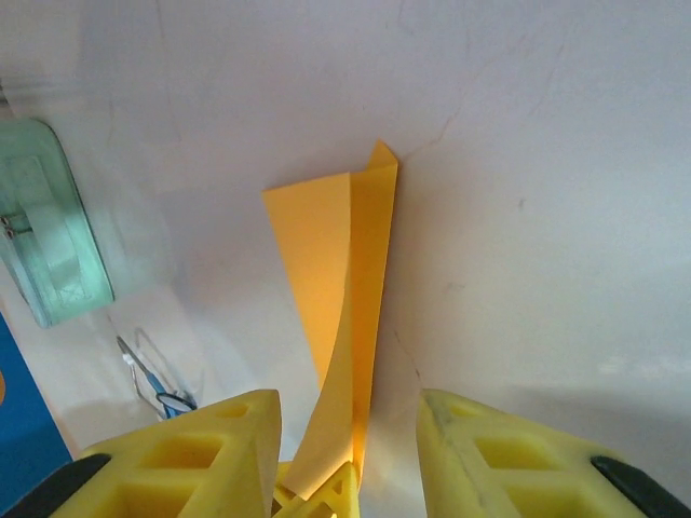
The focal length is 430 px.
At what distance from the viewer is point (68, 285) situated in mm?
539

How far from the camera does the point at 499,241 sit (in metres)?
0.117

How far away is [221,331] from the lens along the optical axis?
31.3cm

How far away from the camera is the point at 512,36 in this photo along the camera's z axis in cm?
9.5

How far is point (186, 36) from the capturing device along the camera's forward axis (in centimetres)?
20.0

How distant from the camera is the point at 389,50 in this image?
0.396 ft

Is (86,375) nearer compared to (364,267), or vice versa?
(364,267)

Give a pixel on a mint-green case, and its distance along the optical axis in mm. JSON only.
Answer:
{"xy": [49, 237], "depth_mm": 507}

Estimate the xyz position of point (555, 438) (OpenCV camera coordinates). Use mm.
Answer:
(35, 29, 69)

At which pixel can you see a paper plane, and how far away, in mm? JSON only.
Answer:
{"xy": [335, 270], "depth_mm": 175}

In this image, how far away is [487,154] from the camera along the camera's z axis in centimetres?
11.0

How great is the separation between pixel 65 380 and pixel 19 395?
2.31 inches

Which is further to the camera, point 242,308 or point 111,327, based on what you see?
point 111,327

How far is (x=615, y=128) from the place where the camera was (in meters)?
0.087

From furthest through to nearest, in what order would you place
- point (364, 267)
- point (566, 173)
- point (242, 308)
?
point (242, 308) → point (364, 267) → point (566, 173)

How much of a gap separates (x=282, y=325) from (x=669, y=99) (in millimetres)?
193

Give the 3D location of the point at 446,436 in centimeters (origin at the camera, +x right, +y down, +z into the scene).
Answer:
(1.7, 3.0, 7.1)

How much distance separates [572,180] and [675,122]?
21 millimetres

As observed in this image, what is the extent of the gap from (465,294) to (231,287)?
0.574 ft
